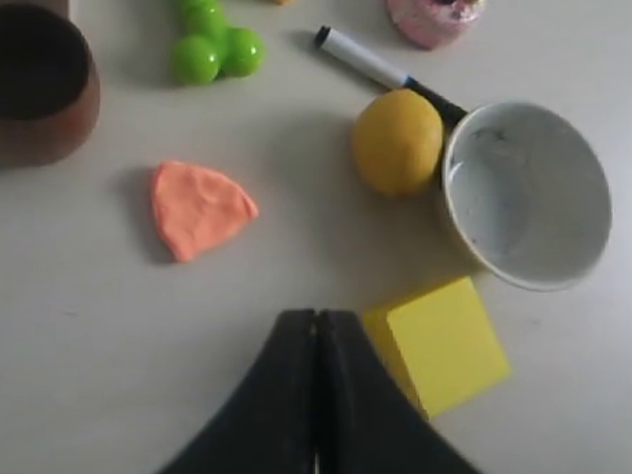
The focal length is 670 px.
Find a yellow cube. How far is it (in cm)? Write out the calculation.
Pixel: (436, 343)
Edge pixels: (415, 296), (462, 401)
Size in pixels = sqrt((462 - 415)^2 + (401 - 296)^2) = 115 px
Actual size: about 6.2 cm
Depth = focal length * actual size / size in pixels = 670 * 6.2 / 115 = 36.1 cm
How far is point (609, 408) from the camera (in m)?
0.475
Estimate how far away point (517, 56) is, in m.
0.530
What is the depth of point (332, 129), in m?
0.458
